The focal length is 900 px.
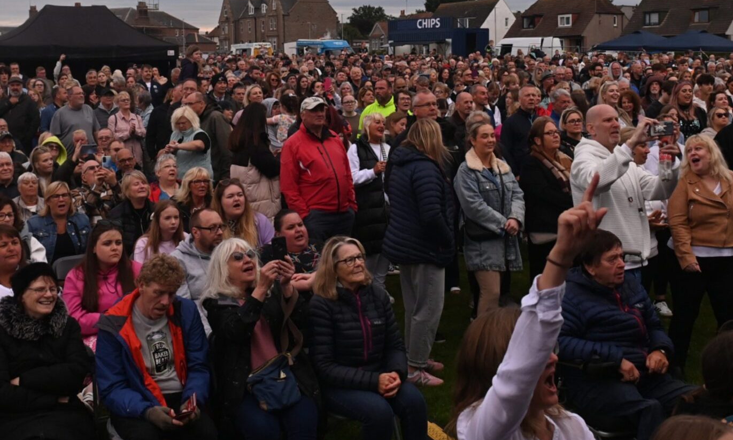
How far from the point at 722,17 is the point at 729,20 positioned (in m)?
0.72

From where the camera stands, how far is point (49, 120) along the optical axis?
12.1m

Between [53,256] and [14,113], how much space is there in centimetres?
594

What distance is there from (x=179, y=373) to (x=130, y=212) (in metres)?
2.24

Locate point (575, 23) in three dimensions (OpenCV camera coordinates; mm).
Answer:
(15931, -14971, 67671)

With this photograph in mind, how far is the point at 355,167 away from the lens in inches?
314

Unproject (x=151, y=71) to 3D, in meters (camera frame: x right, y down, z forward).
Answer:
(-3.98, -2.75, 16.39)

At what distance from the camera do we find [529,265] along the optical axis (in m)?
8.51

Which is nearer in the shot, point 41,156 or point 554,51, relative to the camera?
point 41,156

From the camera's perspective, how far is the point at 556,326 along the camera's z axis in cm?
262

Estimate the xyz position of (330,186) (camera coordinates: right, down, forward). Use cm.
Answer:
(-29, -27, 716)

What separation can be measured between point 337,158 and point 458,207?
1086mm

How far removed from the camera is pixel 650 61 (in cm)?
2348

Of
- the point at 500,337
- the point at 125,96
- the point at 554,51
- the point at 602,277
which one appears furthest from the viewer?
the point at 554,51

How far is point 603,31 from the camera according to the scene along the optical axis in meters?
67.5

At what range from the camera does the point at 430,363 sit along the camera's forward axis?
6.76m

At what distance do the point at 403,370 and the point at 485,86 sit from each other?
21.1 ft

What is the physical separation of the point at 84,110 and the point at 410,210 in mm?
5915

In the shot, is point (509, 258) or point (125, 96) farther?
point (125, 96)

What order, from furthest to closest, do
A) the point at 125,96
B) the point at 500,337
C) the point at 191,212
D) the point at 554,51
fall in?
the point at 554,51
the point at 125,96
the point at 191,212
the point at 500,337

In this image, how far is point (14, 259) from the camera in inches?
220

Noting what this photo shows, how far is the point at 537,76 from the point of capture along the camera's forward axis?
17.7m
